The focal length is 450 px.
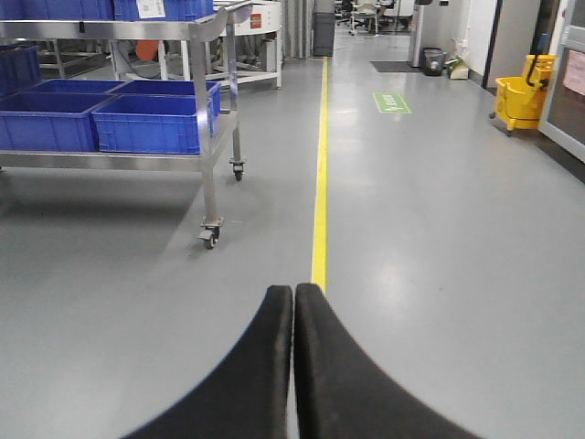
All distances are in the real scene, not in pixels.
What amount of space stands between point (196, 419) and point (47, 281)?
6.300 ft

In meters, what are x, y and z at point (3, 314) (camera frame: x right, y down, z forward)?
(-0.986, 0.375, 1.554)

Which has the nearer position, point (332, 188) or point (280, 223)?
point (280, 223)

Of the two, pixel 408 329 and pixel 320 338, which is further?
pixel 408 329

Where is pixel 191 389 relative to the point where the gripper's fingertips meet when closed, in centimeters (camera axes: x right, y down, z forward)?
(-28.2, 48.5, 114.8)

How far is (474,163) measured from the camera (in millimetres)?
2767

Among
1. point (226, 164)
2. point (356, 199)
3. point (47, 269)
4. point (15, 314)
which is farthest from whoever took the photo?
point (226, 164)

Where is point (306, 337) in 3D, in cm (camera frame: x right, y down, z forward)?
(0.3, 2.8, 9.6)

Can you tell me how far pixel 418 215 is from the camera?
6.962 ft

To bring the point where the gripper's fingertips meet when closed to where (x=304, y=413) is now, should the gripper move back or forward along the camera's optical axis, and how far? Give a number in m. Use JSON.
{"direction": "back", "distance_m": 0.025}

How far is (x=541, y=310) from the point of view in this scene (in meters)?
1.512

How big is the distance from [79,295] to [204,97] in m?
0.862

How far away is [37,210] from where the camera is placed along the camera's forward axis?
2.253 metres

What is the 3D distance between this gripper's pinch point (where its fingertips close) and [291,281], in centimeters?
164.2

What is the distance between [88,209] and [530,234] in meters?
2.066

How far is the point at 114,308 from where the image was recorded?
1.586 m

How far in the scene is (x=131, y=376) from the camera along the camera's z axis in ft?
4.319

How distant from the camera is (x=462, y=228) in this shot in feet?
6.615

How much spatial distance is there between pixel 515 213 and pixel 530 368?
103.1cm

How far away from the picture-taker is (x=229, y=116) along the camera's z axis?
93.72 inches

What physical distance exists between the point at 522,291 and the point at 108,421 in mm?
1373

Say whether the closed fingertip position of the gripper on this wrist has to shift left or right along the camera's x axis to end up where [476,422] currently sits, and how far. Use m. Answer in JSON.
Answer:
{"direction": "right", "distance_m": 0.450}

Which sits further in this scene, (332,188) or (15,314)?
(332,188)

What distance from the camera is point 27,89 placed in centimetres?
228.3

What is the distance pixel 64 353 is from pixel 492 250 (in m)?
1.601

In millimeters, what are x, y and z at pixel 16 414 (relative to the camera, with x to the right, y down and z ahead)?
(-721, 551, 1189)

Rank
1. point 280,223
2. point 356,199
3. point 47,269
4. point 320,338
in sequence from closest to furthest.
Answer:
point 320,338, point 47,269, point 280,223, point 356,199
